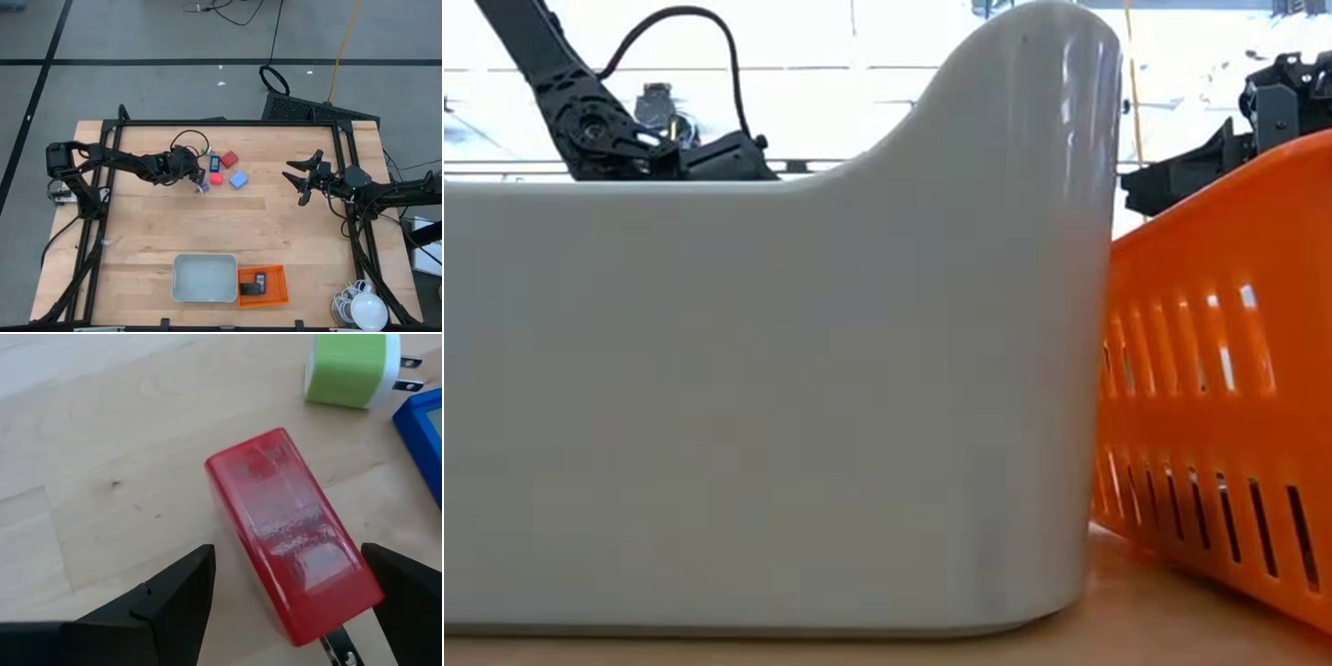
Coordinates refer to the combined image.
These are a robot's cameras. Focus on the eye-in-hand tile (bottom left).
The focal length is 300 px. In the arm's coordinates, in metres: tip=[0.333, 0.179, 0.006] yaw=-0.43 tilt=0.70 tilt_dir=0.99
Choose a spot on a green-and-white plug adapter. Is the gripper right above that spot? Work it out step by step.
Green-and-white plug adapter: pixel (350, 366)
Where the gripper would land: (286, 553)
Offset right in the picture ~ 0.025 m
Offset up in the picture ~ 0.073 m
Picture right, in the arm's axes = (cos(yaw), sin(yaw)) = (cos(-0.43), sin(-0.43)) = (0.909, -0.417)
Picture up, in the arm's axes = (-sin(yaw), cos(yaw)) = (0.417, 0.909)
Move = offset right * picture right + offset up * picture up = 0.025 * (0.909, -0.417) + 0.073 * (0.417, 0.909) = (0.053, 0.056) m
Target = tip + move = (0.333, 0.179) + (0.053, 0.056) = (0.386, 0.235) m
Distance to move = sqrt(0.053**2 + 0.056**2) = 0.077 m
Lined up (within 0.02 m)? 0.077 >= 0.02, so no
